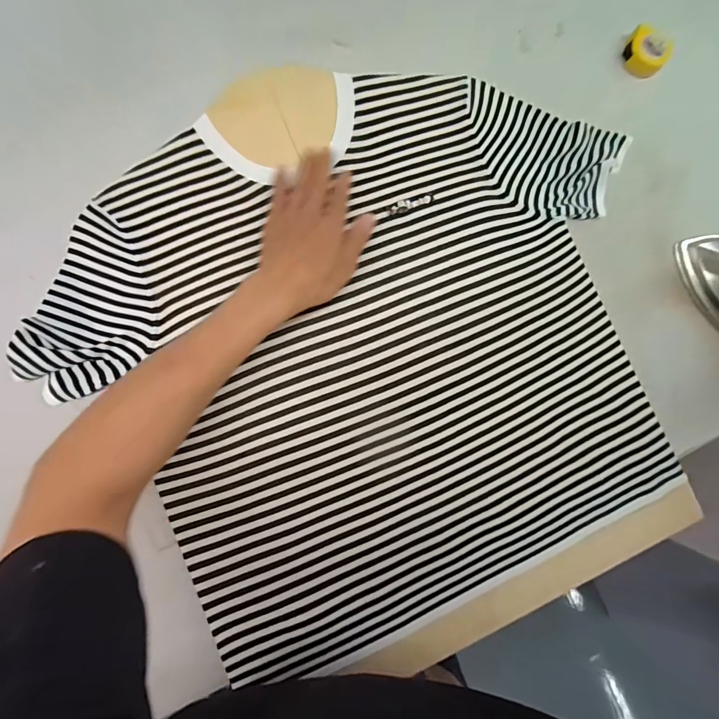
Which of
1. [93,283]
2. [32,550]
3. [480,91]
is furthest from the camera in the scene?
[480,91]

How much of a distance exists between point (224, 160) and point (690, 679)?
3.827ft

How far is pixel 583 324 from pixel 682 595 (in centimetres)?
62.4

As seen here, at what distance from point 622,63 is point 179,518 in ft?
2.503

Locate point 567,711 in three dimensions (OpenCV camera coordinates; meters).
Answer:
(0.494, 0.836, 0.885)

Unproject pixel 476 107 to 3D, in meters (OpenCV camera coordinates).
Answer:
(0.141, -0.302, 0.447)

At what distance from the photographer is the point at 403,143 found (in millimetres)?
444

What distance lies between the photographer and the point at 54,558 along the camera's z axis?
21.2 cm

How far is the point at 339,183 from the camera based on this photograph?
1.309ft

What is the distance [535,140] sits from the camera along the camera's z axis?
45.7cm

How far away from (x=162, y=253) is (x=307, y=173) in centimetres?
18.1

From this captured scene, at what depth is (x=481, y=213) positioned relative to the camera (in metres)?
0.445

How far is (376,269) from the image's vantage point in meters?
0.428

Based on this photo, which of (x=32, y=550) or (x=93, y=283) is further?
(x=93, y=283)

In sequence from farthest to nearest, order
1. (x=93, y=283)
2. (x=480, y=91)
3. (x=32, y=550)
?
(x=480, y=91)
(x=93, y=283)
(x=32, y=550)

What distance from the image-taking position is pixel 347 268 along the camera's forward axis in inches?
14.77

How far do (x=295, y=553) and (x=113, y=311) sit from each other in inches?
13.11

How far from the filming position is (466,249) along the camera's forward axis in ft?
1.449

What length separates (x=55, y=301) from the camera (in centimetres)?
39.5

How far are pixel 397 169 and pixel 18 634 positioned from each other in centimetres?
48.7

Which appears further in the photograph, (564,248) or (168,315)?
(564,248)

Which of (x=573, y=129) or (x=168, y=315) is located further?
(x=573, y=129)

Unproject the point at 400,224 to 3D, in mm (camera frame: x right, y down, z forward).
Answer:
(48, -158, 436)
